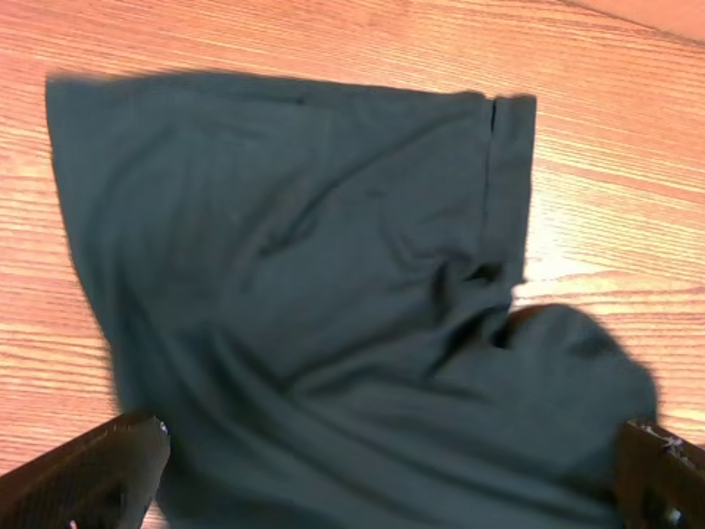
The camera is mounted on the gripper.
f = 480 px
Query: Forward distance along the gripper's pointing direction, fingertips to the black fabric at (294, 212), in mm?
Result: 300 millimetres.
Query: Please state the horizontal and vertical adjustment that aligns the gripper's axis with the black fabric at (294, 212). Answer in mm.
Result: Left by 78 millimetres, then down by 61 millimetres.
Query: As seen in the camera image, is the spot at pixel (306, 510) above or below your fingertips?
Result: Below.
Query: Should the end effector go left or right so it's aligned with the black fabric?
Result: Left.
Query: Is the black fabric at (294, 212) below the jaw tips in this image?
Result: No.
